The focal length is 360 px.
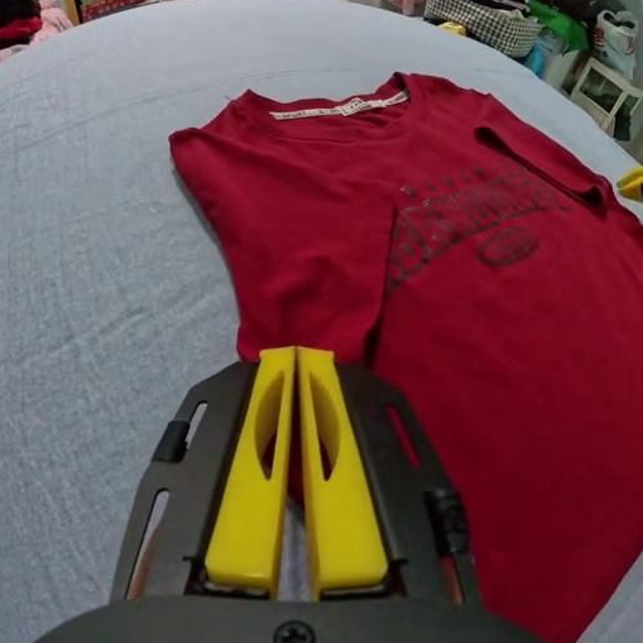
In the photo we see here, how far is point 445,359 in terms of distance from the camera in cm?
19.0

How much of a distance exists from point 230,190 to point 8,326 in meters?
0.168

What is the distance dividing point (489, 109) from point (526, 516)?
41.8cm

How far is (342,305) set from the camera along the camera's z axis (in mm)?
192

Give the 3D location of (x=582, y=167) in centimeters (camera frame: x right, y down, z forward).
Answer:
(28.8, -17.5, 31.7)

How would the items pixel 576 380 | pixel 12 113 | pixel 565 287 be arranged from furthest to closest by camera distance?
pixel 12 113, pixel 565 287, pixel 576 380

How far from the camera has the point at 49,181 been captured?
23.7cm

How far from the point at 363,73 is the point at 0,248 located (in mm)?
421

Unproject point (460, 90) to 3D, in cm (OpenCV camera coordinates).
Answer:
(17.4, -28.7, 37.8)

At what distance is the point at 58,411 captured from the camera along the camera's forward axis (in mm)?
150

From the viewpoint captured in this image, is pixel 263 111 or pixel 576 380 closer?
pixel 576 380

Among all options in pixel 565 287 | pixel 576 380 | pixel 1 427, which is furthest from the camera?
pixel 565 287

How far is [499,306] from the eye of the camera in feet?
0.708

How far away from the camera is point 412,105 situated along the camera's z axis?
33.3cm

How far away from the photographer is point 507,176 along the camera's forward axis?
29.8 centimetres

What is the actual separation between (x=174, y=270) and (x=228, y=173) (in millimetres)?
79

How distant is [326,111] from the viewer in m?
0.308

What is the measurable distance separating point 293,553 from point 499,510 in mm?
104

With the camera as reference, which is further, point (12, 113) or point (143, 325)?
point (12, 113)

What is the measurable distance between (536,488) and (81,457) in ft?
0.771

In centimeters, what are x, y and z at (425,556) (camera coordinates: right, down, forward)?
(2.2, 4.6, 6.0)

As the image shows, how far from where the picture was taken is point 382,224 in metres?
0.229

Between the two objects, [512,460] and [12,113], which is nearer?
[512,460]
